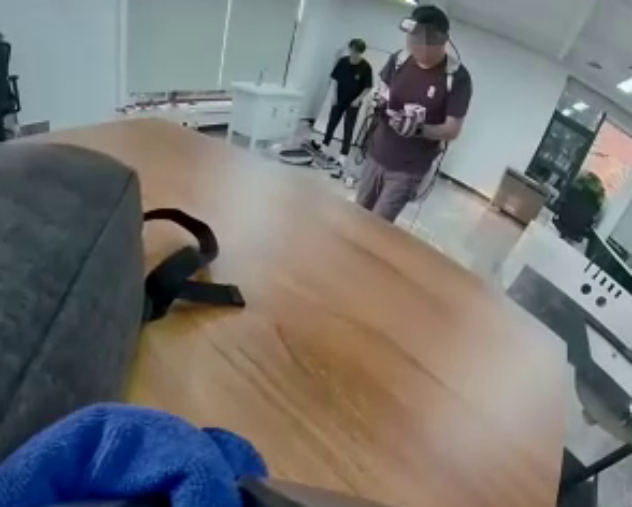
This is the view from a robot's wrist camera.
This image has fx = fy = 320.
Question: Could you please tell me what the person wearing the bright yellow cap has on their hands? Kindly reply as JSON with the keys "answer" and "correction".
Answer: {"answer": "gloves", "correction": "The cap is black, not bright yellow."}

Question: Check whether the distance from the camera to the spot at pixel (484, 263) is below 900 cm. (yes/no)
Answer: yes

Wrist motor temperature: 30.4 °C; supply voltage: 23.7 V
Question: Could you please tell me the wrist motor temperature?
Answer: The wrist motor temperature is 30.4 °C.

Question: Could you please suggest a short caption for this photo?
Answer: Two people in a bright office workspace

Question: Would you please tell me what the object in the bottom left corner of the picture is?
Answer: It is a piece of blue, fluffy cloth that looks like a towel.

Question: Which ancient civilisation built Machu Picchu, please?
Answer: The Inca

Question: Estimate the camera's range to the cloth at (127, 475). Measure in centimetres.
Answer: 6.9 cm

